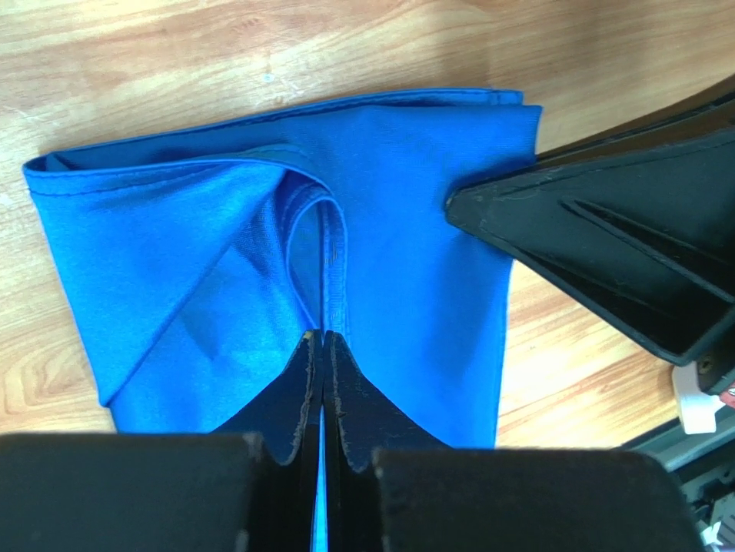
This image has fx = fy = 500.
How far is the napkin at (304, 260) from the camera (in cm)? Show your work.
Actual size ≈ 14.7 cm
Edges: (50, 249), (509, 269)
Size in pixels = √((509 - 50)² + (269 - 249)²) = 459 px
Distance from the camera = focal length × actual size / size in pixels = 500 × 14.7 / 459 = 16.0 cm
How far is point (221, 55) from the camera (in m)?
0.148
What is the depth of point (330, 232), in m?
0.166
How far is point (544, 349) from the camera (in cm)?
24.8
